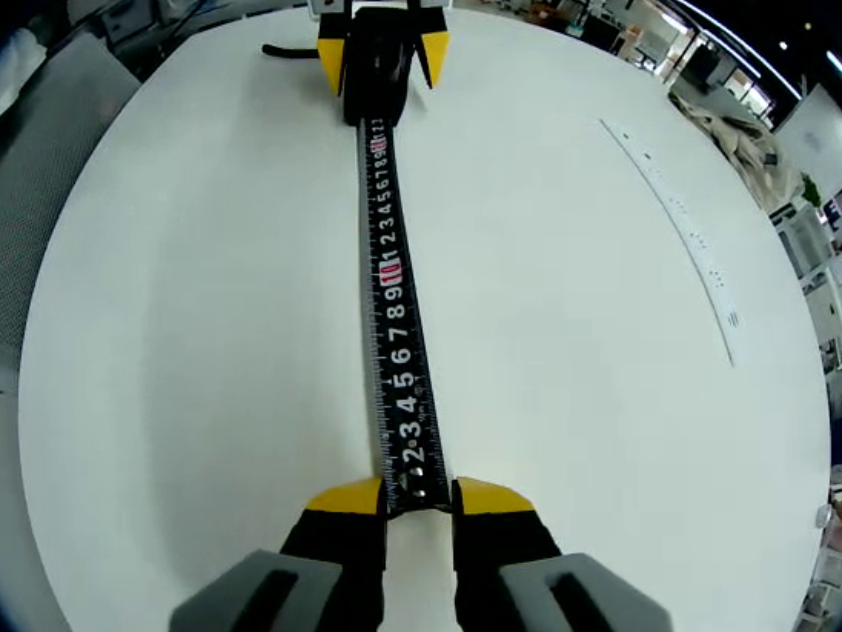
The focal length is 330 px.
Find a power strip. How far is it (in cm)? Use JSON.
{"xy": [678, 211], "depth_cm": 24.1}
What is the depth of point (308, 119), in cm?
19.9
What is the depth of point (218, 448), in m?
0.118
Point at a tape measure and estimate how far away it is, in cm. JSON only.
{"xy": [414, 472], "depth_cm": 11.5}
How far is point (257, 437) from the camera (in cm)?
12.3
